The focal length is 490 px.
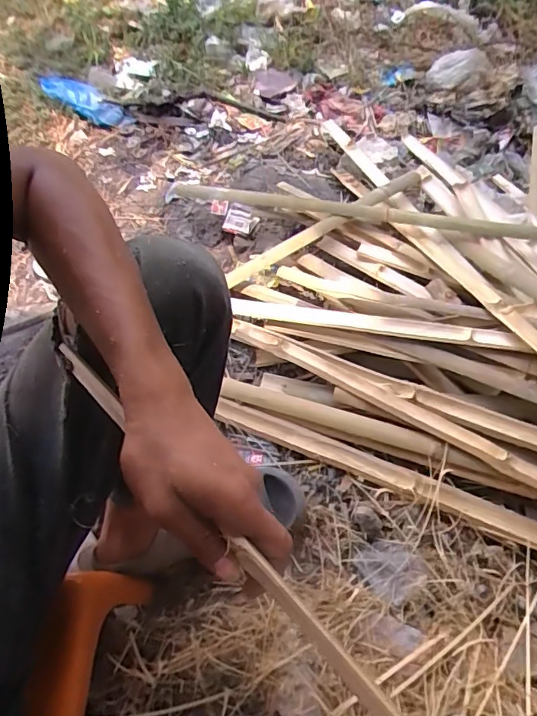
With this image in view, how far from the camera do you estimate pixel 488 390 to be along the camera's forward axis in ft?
2.731

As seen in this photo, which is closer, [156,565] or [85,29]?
[156,565]

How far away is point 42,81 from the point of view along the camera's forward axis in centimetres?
126.3

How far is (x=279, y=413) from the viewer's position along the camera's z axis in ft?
2.829

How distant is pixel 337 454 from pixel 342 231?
1.605 ft

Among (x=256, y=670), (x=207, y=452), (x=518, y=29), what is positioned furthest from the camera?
(x=518, y=29)

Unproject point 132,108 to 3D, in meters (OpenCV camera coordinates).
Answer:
(-0.355, -0.652, 1.285)

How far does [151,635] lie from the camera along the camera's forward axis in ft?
2.272

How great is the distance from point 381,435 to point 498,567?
259mm

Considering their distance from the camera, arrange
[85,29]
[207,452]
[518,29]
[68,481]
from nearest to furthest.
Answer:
[207,452] → [68,481] → [85,29] → [518,29]

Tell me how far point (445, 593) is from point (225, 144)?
1.114 meters

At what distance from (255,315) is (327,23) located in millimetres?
1052

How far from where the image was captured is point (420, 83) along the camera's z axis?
4.627ft

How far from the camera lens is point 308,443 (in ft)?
2.771

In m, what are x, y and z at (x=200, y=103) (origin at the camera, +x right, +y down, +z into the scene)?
(-0.178, -0.671, 1.295)

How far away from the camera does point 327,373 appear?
869 mm

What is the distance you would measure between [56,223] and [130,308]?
9.7 cm

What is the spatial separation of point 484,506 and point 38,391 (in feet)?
2.232

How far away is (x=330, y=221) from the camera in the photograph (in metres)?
1.053

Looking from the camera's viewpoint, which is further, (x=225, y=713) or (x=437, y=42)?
(x=437, y=42)

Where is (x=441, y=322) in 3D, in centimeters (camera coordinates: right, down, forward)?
(30.8, -6.4, 87.6)

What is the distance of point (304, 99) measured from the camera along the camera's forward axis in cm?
138.0
